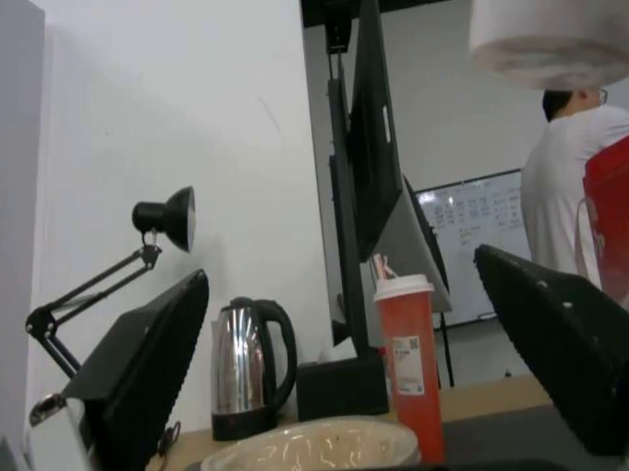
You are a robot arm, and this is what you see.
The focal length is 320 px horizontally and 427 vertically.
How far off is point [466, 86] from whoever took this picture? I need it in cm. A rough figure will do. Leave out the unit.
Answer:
306
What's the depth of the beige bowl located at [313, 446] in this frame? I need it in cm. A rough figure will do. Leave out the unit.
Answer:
38
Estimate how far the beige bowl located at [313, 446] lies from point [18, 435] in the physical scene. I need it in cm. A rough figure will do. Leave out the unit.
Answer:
98
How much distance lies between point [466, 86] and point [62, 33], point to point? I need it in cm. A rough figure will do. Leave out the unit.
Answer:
310
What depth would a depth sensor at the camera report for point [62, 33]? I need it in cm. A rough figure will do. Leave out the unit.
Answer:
108
